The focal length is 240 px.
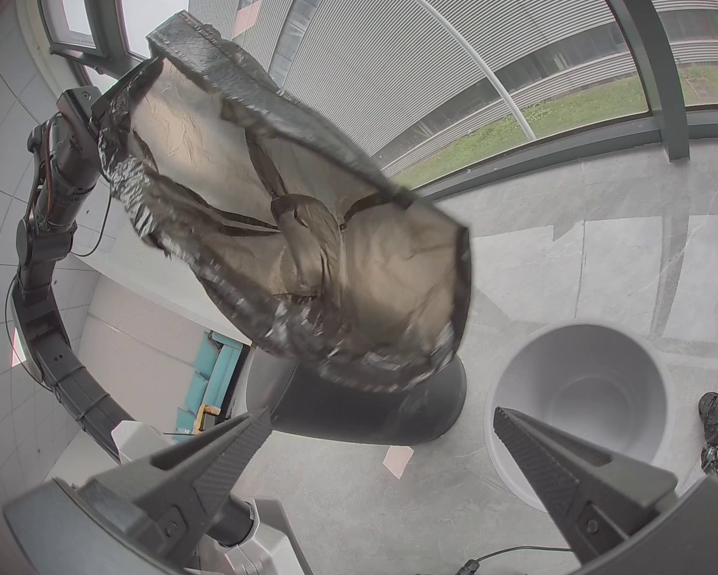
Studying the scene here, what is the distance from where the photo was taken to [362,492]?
1.999ft

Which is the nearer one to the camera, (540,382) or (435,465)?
(540,382)

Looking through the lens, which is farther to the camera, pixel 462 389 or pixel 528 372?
pixel 462 389

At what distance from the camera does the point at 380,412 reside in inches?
15.63

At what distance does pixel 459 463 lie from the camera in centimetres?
44.6

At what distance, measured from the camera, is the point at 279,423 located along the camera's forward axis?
323mm

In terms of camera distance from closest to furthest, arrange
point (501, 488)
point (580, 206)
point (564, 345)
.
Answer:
point (564, 345) → point (501, 488) → point (580, 206)

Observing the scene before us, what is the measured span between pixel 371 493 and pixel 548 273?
812 mm

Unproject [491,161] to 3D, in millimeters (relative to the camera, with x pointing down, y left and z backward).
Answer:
(-496, -509, -772)

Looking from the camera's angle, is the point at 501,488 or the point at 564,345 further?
the point at 501,488

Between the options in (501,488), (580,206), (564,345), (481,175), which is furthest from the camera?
(481,175)

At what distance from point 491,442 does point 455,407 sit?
0.896 feet

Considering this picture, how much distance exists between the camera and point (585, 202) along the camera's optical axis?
1.465 ft

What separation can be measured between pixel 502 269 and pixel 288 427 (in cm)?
65.1

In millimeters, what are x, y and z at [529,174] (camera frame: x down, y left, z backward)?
(-399, -583, -650)

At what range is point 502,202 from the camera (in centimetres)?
70.8

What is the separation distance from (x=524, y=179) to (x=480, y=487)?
3.017ft

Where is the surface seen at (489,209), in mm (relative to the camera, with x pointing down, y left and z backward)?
(-282, -462, -750)

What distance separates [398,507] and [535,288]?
2.270 feet

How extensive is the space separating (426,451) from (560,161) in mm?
967

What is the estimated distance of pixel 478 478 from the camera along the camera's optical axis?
1.279 ft

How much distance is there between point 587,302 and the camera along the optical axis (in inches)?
14.70

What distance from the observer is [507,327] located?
0.52 metres
